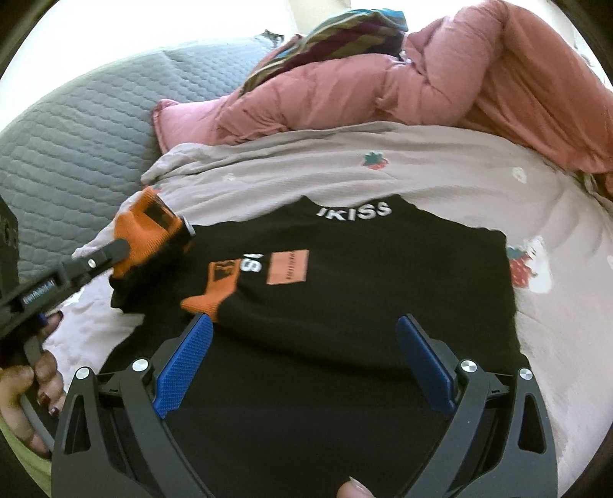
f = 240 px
Prompt: Quick one: the spot at pixel (162, 239) or the spot at pixel (264, 123), which is farther out from the camera?
Response: the spot at pixel (264, 123)

Prompt: How far back from the lens is the spot at pixel (377, 359)? (in mm) Roughly is fine.
Response: 151 mm

Prompt: How much distance separates the camera from the black shirt at (364, 298)? (in mm) Roughly is fine.
Response: 199 mm

Prompt: I need to know which is nearer the camera, the spot at pixel (133, 236) or the spot at pixel (264, 165).
Response: the spot at pixel (133, 236)

Prompt: How far is the spot at pixel (224, 167) from me, looking through this camera? (in mm) Roughly is fine.
Response: 522 mm

Prompt: Estimate how far the black shirt at (364, 298) lies from the spot at pixel (133, 236) in the physical scene. (in mm) Roughly is fine.
Response: 241 mm

Prompt: what depth is the spot at pixel (253, 307) at
(in mm) Roughly is fine.
Response: 210 mm

Prompt: I'd like to know the distance between the spot at pixel (377, 359) and the spot at pixel (224, 167). (in mm) Roughly is fine.
Response: 527 mm

